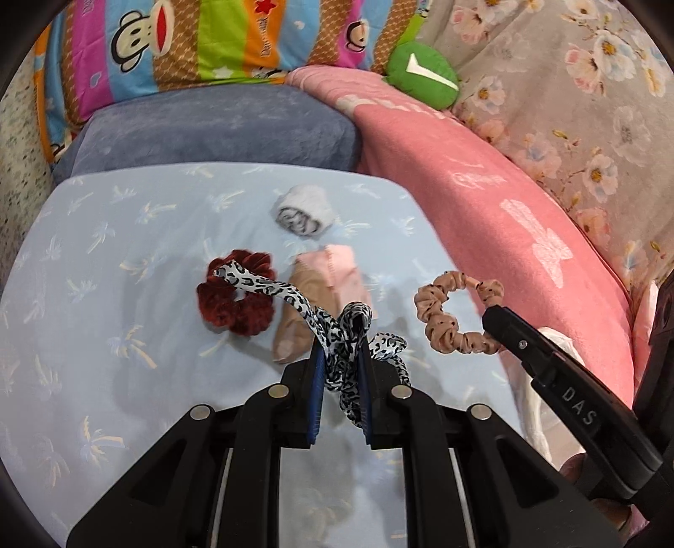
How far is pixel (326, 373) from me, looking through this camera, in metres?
It's about 0.11 metres away.
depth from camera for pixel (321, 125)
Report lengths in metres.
Pixel (321, 125) sits about 0.55 metres away.
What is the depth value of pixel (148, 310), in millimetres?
Its depth is about 185 millimetres.
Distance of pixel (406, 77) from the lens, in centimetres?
That's 84 centimetres.
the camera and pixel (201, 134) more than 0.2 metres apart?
yes
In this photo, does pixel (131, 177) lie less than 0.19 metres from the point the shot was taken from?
no
